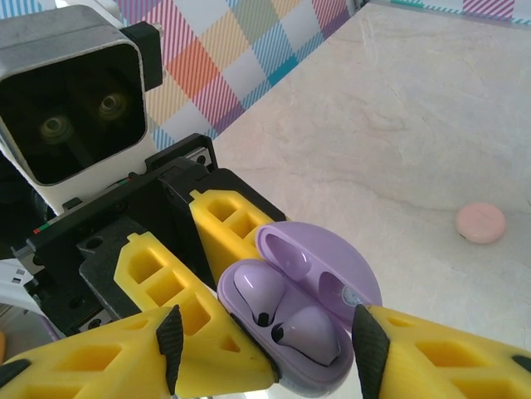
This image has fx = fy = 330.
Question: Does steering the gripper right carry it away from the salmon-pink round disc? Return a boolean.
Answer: false

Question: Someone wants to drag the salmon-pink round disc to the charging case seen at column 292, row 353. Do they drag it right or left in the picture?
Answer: left

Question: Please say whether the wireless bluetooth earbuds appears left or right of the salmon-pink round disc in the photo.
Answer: left

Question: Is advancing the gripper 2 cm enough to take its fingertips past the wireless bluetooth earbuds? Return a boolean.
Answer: true

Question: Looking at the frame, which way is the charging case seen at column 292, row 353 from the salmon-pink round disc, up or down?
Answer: down

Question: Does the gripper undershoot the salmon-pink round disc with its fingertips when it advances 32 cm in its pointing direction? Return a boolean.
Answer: false

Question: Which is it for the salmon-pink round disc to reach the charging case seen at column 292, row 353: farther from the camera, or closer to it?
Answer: closer

